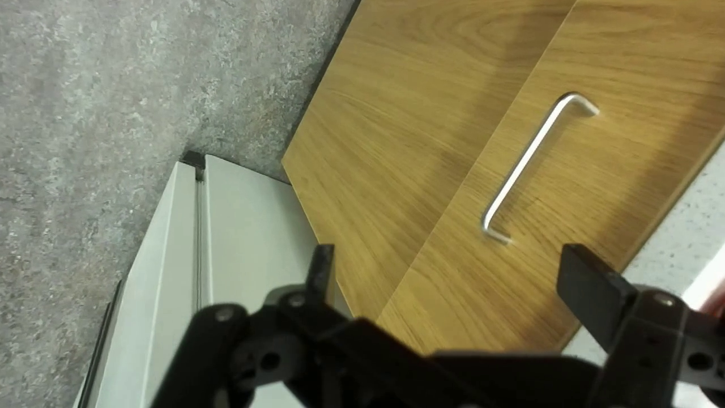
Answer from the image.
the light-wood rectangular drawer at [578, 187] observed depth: 26.7 cm.
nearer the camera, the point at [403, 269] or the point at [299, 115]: The point at [403, 269].
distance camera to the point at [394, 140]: 51.4 cm.
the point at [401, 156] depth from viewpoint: 48.5 cm.
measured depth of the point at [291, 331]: 10.8 cm.
